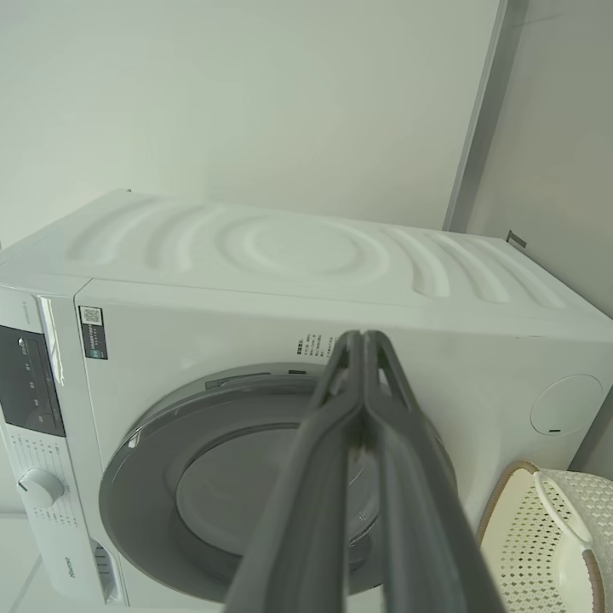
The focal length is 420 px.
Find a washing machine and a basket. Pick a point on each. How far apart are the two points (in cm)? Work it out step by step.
Washing machine: pixel (165, 309), depth ≈ 43.6 cm
Basket: pixel (558, 564), depth ≈ 66.5 cm
Difference across the image ≈ 66.3 cm
Depth difference = 66.5 − 43.6 = 22.9 cm
Total distance = √(difference across the image² + depth difference²) = √(66.3² + 22.9²) = 70.1 cm
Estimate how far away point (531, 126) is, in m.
0.899
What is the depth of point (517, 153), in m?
0.943
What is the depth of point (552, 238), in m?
0.796
